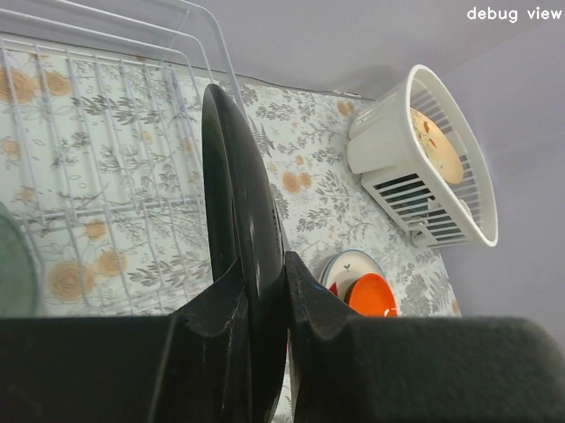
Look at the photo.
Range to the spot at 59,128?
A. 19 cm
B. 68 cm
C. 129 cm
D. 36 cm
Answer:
D
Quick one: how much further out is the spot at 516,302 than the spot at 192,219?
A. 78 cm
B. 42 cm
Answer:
B
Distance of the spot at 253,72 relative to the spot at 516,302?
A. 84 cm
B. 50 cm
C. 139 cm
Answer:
A
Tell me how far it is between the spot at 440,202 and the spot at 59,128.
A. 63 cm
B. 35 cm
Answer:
A
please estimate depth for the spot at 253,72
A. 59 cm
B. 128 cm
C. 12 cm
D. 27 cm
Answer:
A
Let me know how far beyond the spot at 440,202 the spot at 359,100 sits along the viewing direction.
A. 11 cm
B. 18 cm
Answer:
B
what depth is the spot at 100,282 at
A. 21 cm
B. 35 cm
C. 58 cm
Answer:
B
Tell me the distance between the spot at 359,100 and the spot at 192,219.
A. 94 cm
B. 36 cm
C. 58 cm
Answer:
C
